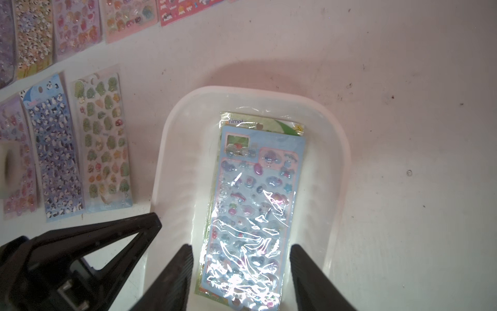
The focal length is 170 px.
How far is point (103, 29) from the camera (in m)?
0.274
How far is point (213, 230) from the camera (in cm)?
22.7
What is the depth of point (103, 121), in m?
0.274
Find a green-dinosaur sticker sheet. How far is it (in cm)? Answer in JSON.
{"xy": [104, 161], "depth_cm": 27.1}
